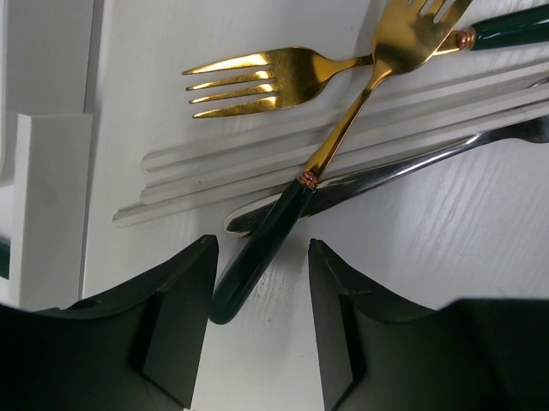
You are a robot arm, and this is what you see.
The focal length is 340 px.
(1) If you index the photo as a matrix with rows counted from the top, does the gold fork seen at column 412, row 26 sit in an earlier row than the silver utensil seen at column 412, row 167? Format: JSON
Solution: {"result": "yes"}
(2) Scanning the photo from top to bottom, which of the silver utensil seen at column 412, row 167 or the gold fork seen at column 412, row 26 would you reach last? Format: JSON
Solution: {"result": "the silver utensil"}
